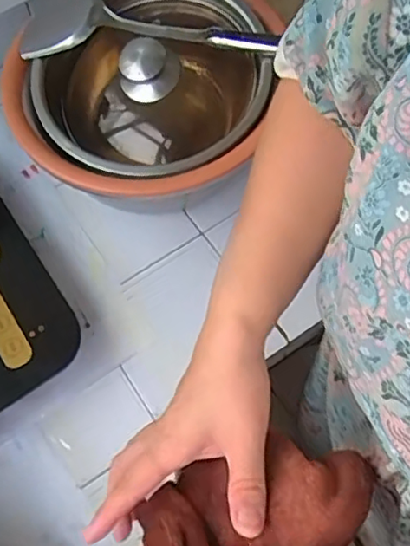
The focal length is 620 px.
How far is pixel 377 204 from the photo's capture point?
0.30m

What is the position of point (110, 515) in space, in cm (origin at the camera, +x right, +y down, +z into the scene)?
(-5.7, 14.3, 37.6)

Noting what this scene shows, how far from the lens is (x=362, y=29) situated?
300 millimetres

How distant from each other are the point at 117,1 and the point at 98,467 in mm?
478

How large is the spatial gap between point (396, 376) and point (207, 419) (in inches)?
4.40

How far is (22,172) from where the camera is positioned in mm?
720

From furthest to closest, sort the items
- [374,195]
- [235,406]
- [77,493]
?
[77,493] > [235,406] > [374,195]

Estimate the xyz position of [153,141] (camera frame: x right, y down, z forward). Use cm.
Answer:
(-5.8, -15.0, 69.3)

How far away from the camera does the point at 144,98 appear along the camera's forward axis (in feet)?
2.03

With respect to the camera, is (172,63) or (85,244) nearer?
(172,63)

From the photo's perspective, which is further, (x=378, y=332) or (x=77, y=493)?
(x=77, y=493)

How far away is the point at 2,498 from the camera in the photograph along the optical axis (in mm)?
564

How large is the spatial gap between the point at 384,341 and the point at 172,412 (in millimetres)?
140

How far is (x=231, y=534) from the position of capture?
1.203 ft

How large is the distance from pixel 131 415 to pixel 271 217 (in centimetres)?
29.1

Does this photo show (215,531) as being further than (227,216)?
No

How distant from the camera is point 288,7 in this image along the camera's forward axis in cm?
66.6

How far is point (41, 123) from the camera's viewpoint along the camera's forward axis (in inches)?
23.22

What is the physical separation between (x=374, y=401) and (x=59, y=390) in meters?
0.34

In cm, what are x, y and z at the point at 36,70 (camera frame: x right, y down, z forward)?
(-17.5, -21.1, 61.9)

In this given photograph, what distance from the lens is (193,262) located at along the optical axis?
67.6 centimetres

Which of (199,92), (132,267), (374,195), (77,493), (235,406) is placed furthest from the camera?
(199,92)

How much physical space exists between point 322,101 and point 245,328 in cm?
14.9
